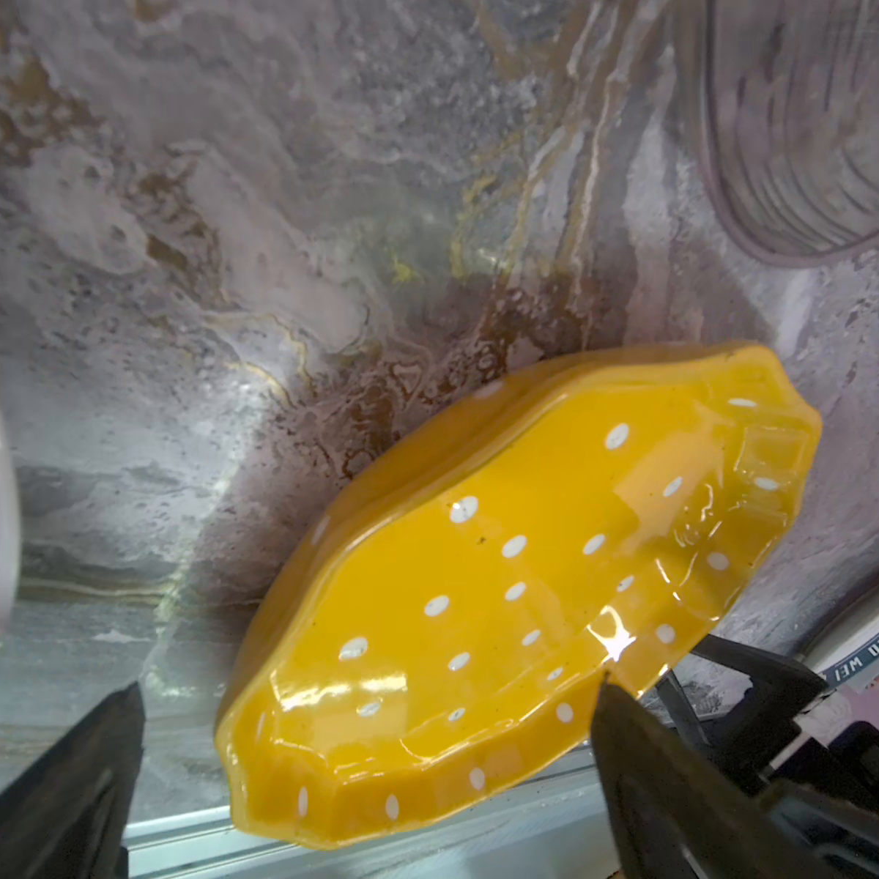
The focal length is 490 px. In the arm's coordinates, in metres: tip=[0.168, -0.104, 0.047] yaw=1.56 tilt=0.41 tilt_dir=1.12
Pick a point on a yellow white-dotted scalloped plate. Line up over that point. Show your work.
Yellow white-dotted scalloped plate: pixel (556, 535)
Where the gripper would land: (304, 554)
Offset right in the picture: about 0.072 m
Offset up in the picture: about -0.011 m (measured in the arm's xy plane; from this camera angle, the point appears above the landing spot)
Picture right, in the arm's axes = (cos(yaw), sin(yaw)) = (cos(1.56), sin(1.56)) = (0.011, 1.000)
Picture up, in the arm's axes = (-sin(yaw), cos(yaw)) = (-1.000, 0.011)
Move = offset right * picture right + offset up * picture up = 0.072 * (0.011, 1.000) + (-0.011) * (-1.000, 0.011) = (0.012, 0.072) m
Target = tip + move = (0.168, -0.104) + (0.012, 0.072) = (0.180, -0.032) m
Distance to move = sqrt(0.012^2 + 0.072^2) = 0.073 m
Lined up before moving (within 0.02 m)? 0.073 >= 0.02, so no
